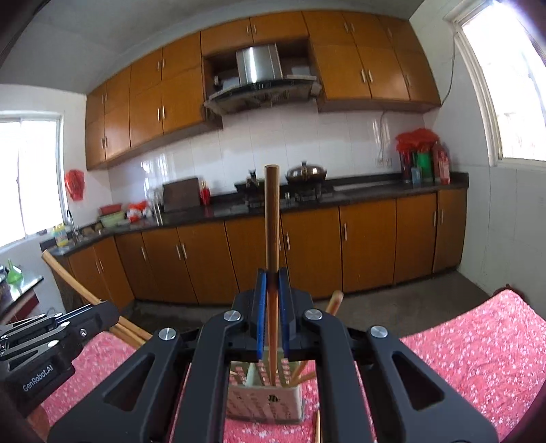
Along the camera's viewing axis, the surface at 145,191 is 2.01 meters out.
The surface at 272,49 lies at roughly 1.29 meters from the camera.
Seen from the camera, the surface at 170,102 lies at a depth of 1.40 meters.
From the lens, the surface at 445,246 is about 1.26 meters away.
The surface at 152,140 lies at roughly 1.55 meters from the camera.
Looking through the camera, the surface at 248,64 is about 1.33 meters away.
From the lens, the surface at 239,383 is about 0.18 meters away.
